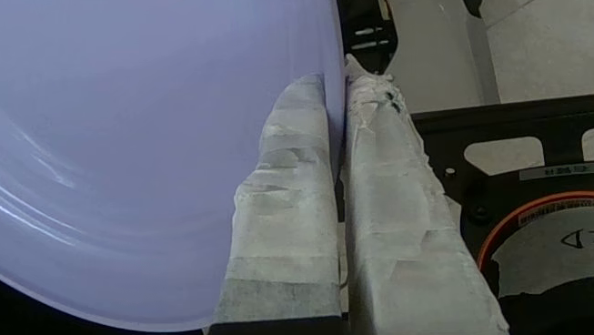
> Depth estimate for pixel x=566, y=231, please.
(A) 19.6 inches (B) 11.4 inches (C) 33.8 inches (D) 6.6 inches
B
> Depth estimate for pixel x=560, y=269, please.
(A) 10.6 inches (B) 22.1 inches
A
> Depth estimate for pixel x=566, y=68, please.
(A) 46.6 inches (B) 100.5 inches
A
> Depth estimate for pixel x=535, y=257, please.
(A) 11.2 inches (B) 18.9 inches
A
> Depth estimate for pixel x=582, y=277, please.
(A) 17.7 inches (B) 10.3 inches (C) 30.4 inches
B
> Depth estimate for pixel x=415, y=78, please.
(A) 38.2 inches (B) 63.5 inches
A
